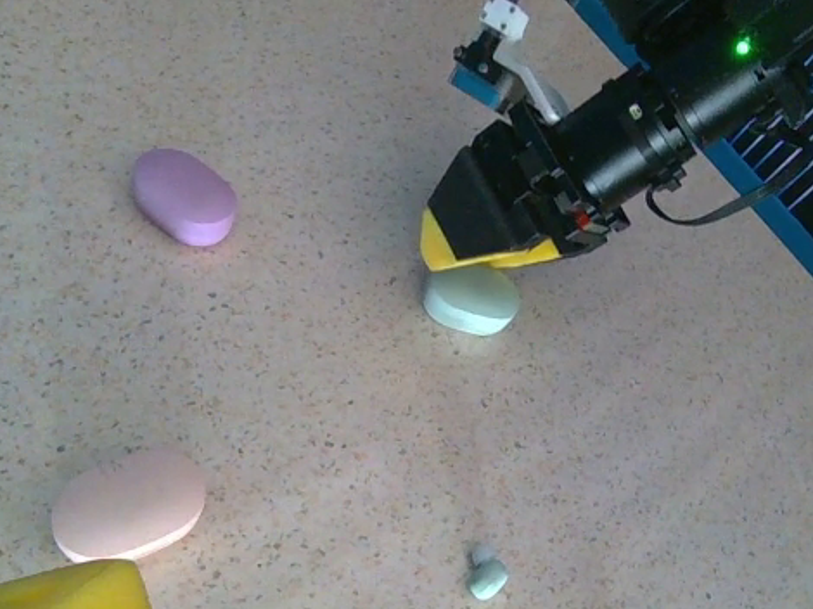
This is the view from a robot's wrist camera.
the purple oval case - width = 2.4 in
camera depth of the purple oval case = 14.3 in
